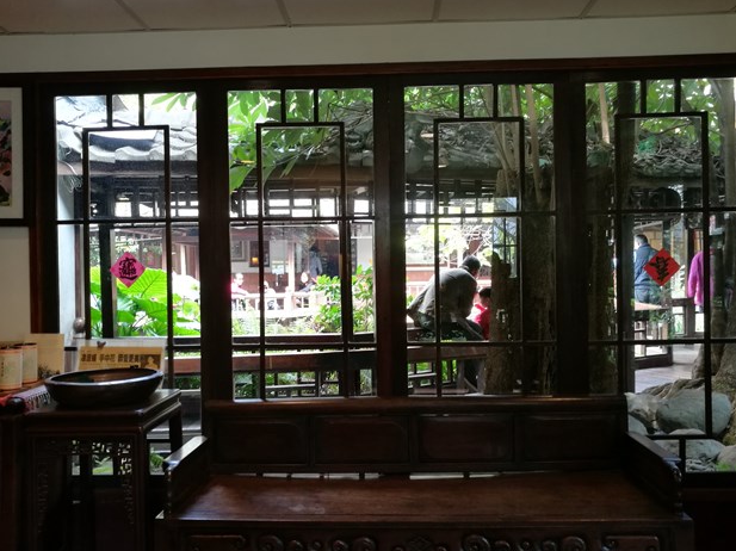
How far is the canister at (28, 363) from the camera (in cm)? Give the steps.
Opposite edges: (29, 342), (31, 384)
Real size: about 16.6 cm
Size in the image = sqrt((31 - 29)^2 + (384 - 342)^2) = 42 px
Focal length: about 670 px
Distance = focal length * real size / size in the image = 670 * 16.6 / 42 = 264.8 cm
